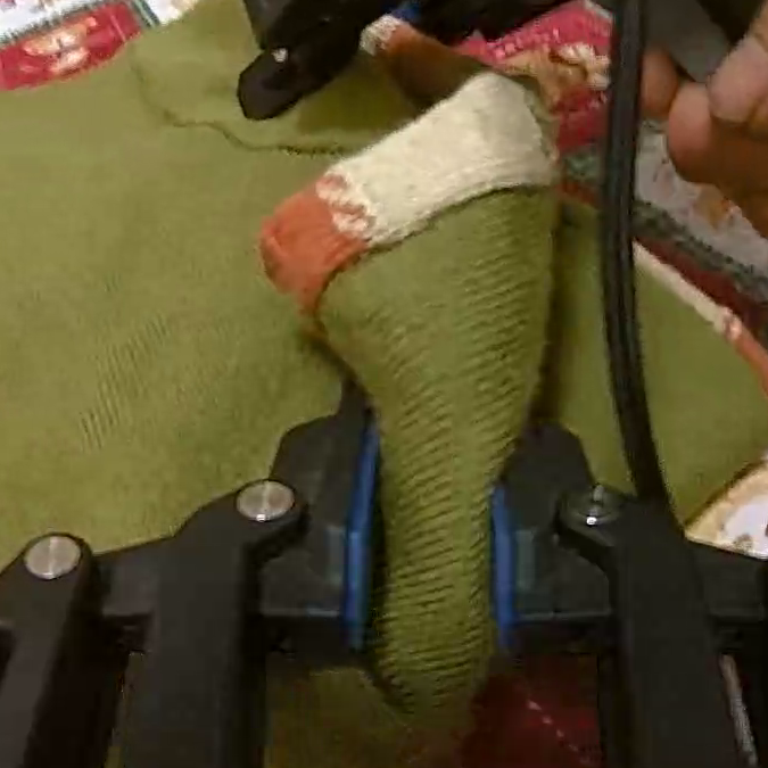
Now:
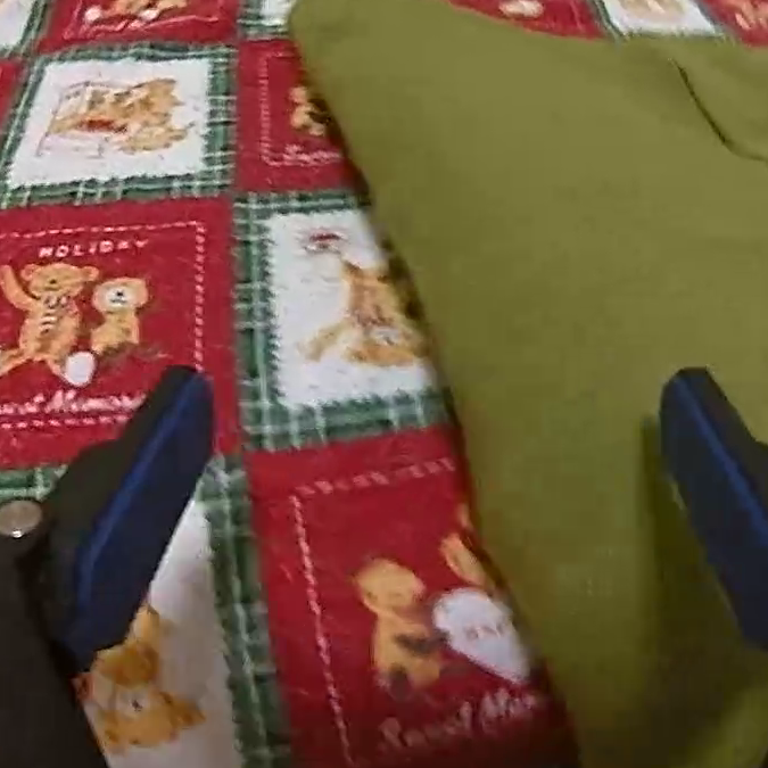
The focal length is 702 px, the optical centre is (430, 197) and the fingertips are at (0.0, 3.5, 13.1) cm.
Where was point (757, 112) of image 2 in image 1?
[218, 71]
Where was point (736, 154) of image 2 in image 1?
[176, 126]
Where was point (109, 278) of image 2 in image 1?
out of view
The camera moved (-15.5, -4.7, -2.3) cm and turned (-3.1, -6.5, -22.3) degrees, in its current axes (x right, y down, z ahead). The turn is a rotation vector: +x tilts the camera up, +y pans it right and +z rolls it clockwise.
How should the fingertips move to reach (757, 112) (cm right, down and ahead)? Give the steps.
Same point in image 1: (218, 71)
Lens distortion: too large to triangulate
Depth by eye ~ 26.5 cm
Right of the camera ~ 13.4 cm
Down from the camera ~ -3.5 cm
From the fingertips = (right, down, depth) - fingertips = (13.4, -3.5, 26.5) - (0.0, 3.5, 13.1) = (13.4, -7.0, 13.4) cm
If I closed now, would that point be between the fingertips? no
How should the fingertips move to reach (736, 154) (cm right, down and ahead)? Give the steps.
Same point in image 1: (176, 126)
Lens distortion: too large to triangulate
Depth by eye ~ 23.8 cm
Right of the camera ~ 11.1 cm
Down from the camera ~ -1.6 cm
From the fingertips = (right, down, depth) - fingertips = (11.1, -1.6, 23.8) - (0.0, 3.5, 13.1) = (11.1, -5.1, 10.7) cm
If I closed now, would that point be between the fingertips? no
